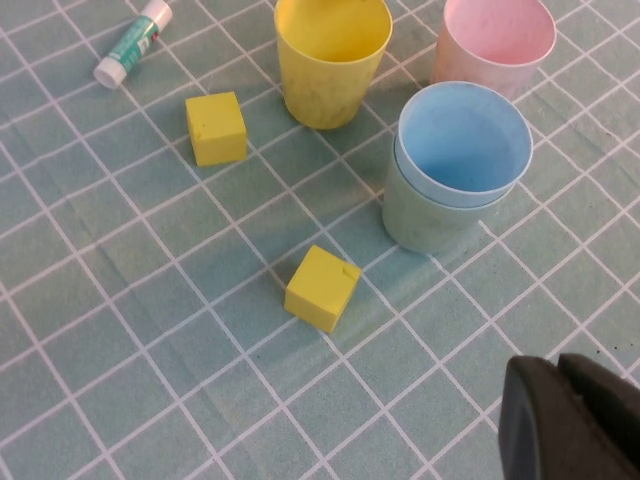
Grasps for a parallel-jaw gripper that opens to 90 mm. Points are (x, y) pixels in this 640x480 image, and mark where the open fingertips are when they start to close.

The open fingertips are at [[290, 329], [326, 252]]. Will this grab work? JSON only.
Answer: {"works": true}

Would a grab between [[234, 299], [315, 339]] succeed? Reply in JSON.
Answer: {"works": false, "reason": "finger_hits_object"}

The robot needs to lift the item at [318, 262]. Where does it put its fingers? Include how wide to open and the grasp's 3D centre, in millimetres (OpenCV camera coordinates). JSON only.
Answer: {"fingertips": [[281, 275], [359, 317]], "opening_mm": 58, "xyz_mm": [-1, 32, 395]}

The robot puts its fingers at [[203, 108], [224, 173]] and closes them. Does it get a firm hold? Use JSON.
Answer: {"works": true}

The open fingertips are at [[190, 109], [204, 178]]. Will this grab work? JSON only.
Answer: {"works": true}

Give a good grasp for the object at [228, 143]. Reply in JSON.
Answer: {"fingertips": [[180, 110], [219, 180]]}

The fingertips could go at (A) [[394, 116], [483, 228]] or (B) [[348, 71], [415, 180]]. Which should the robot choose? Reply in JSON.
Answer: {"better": "A", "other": "finger_hits_object"}

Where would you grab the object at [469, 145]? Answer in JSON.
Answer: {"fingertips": [[385, 130], [522, 194]]}

